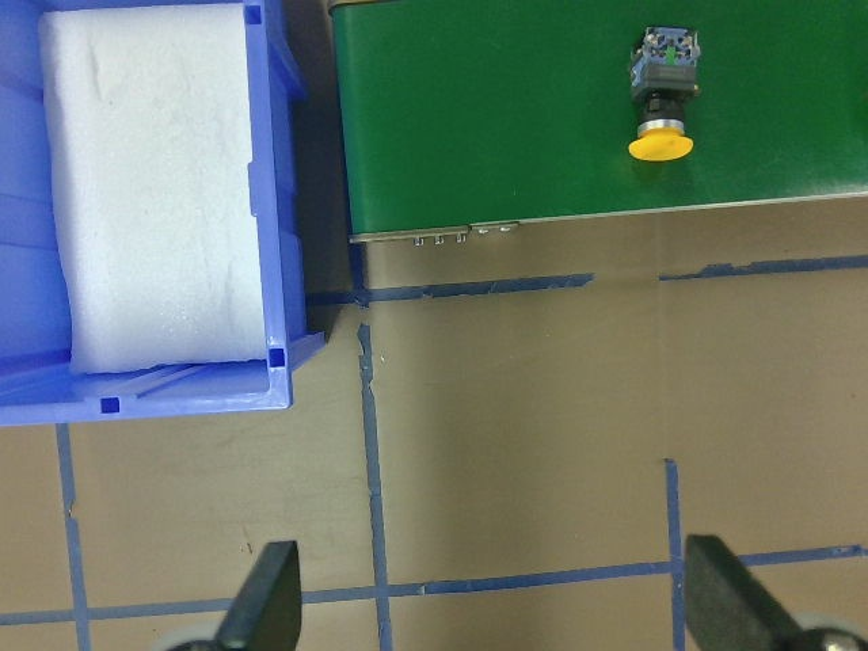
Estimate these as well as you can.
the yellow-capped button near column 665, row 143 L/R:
Right
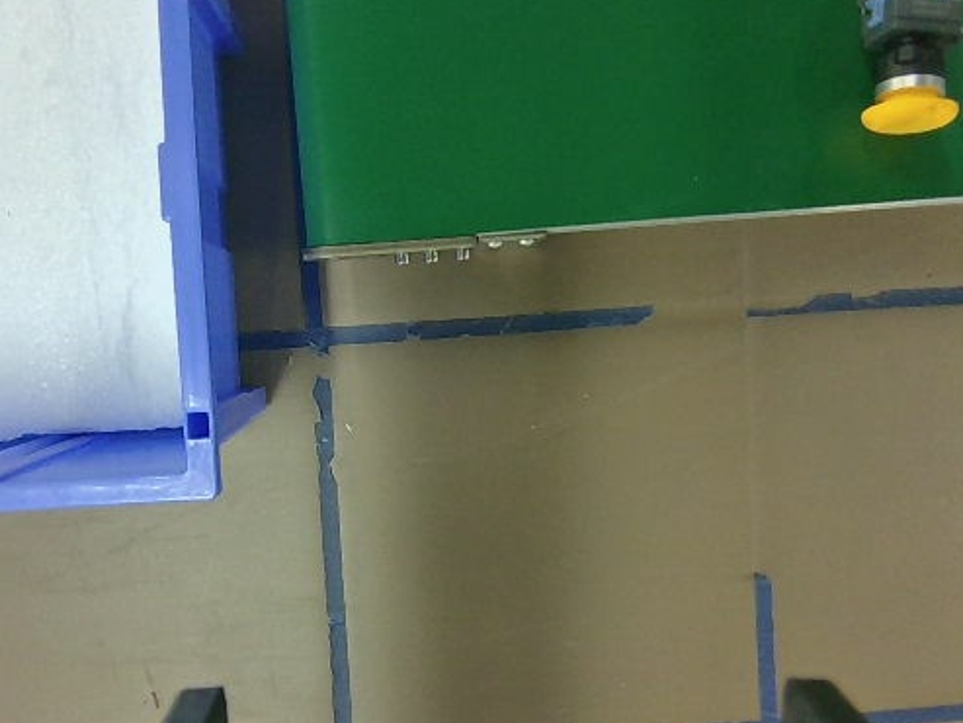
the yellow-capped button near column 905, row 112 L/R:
Right
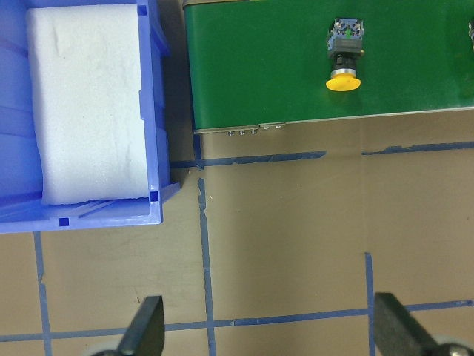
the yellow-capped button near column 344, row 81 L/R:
Right
